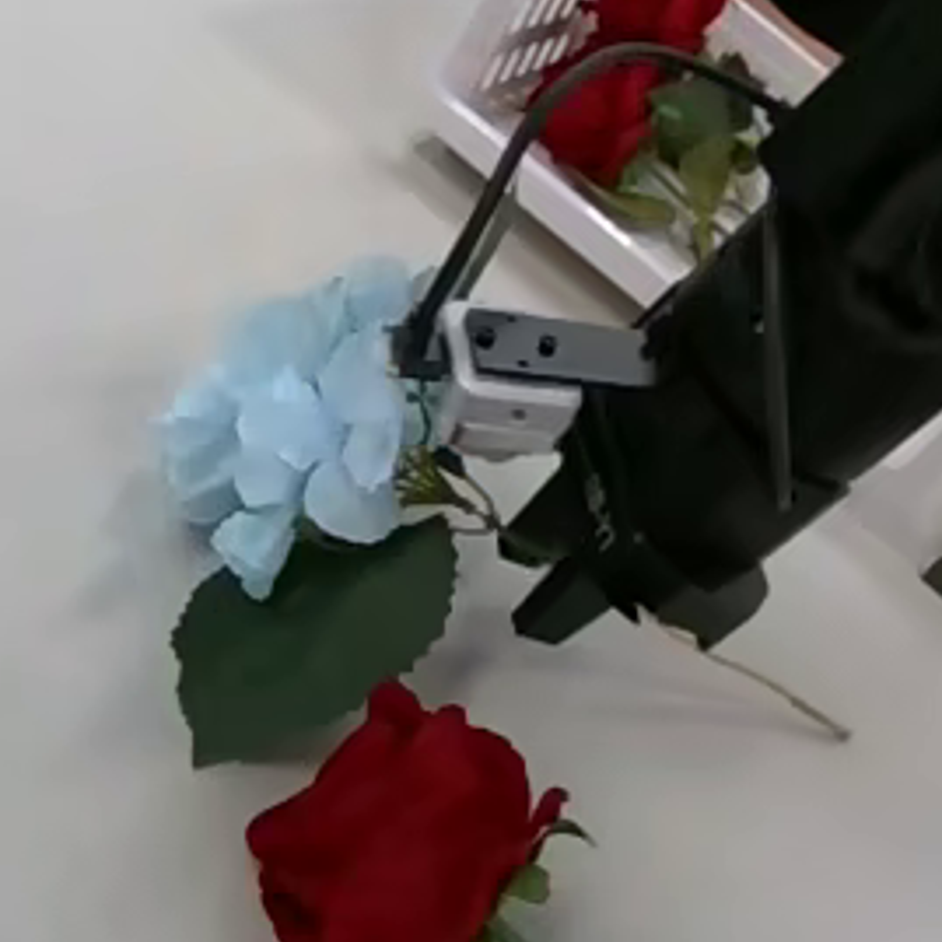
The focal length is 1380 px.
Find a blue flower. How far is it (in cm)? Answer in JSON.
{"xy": [299, 428], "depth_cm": 42.8}
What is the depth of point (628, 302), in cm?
76.8
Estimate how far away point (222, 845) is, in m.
0.388
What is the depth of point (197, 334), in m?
0.544
